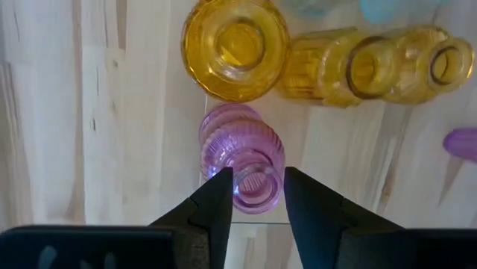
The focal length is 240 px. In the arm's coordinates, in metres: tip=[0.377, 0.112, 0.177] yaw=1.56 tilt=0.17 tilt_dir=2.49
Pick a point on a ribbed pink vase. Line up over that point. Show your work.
Ribbed pink vase: at (240, 142)
Where the gripper would land: (256, 165)
Offset right in the image: about -0.006 m
Offset up in the image: about 0.008 m
Image right, in the arm's axes = (cos(yaw), sin(yaw)) = (cos(1.56), sin(1.56)) = (0.011, 1.000)
Image up, in the arm's axes = (-sin(yaw), cos(yaw)) = (-1.000, 0.011)
Move = offset right * image right + offset up * image up = -0.006 * (0.011, 1.000) + 0.008 * (-1.000, 0.011) = (-0.008, -0.006) m
Goal = tip + move = (0.377, 0.112) + (-0.008, -0.006) = (0.369, 0.106) m
Length of the move = sqrt((-0.008)^2 + (-0.006)^2) = 0.010 m
Lined up to begin with (within 0.02 m)? 0.010 < 0.02, so yes
